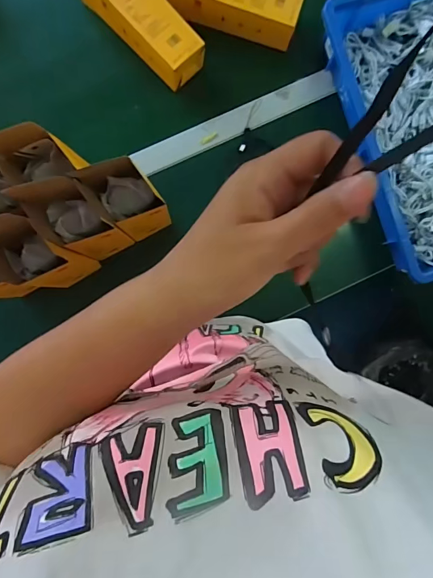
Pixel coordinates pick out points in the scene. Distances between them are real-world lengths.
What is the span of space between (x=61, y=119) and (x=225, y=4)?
1.172 feet

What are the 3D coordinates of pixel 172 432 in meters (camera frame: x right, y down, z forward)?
(-0.024, 0.078, 0.217)

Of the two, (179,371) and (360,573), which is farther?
(179,371)

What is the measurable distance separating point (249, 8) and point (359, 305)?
2.863 feet

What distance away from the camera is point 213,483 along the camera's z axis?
0.646 ft

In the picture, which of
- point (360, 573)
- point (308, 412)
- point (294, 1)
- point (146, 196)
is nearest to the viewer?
point (360, 573)

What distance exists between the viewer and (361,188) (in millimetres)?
179

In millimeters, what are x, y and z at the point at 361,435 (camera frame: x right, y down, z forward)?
(76, 77, 209)

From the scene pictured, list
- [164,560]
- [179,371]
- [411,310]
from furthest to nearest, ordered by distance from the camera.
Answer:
[411,310] → [179,371] → [164,560]

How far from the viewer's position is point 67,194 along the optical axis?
0.421m

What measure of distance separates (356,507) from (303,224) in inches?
5.09

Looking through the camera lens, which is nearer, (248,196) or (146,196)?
(248,196)

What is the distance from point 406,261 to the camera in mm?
574

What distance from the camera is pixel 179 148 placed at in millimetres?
632

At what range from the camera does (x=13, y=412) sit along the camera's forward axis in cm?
27.2

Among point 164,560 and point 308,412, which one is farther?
point 308,412

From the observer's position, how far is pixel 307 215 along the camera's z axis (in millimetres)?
188

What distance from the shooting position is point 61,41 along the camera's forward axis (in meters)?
0.672

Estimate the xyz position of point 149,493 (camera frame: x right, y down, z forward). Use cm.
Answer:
(-3.3, 10.1, 19.8)

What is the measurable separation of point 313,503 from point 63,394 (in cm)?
17.2

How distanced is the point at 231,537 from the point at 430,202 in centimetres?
57.4

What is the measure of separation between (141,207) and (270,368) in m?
0.265

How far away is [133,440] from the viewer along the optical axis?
8.32 inches
